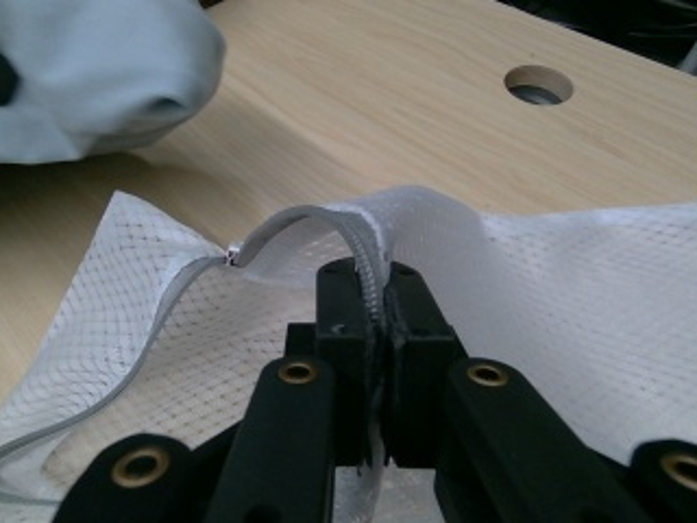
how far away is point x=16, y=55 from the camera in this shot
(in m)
about 0.202 m
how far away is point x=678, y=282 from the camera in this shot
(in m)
about 0.255 m
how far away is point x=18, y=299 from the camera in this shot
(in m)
about 0.250 m
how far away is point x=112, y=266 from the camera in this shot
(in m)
about 0.218 m
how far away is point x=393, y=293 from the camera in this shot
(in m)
about 0.093 m
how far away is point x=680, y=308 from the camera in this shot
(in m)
about 0.248 m
